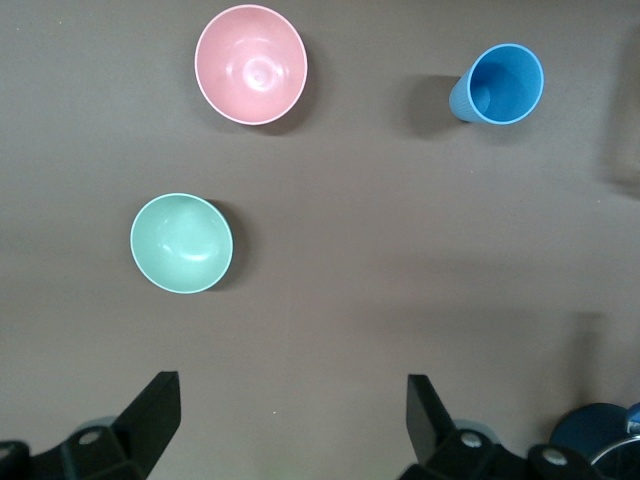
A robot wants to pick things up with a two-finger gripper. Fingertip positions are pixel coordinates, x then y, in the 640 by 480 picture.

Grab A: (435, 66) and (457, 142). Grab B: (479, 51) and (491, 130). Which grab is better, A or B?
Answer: B

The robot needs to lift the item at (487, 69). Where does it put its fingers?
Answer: [[481, 51], [506, 127]]

